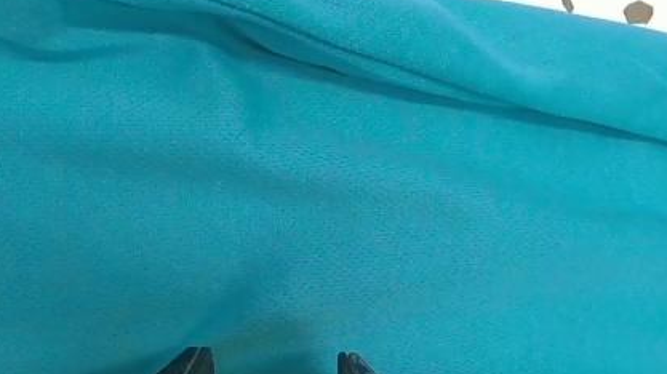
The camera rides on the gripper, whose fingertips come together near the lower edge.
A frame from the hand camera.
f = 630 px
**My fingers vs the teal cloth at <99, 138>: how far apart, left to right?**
3.8 cm to the left

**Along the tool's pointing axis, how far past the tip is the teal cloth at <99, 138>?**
3.3 cm

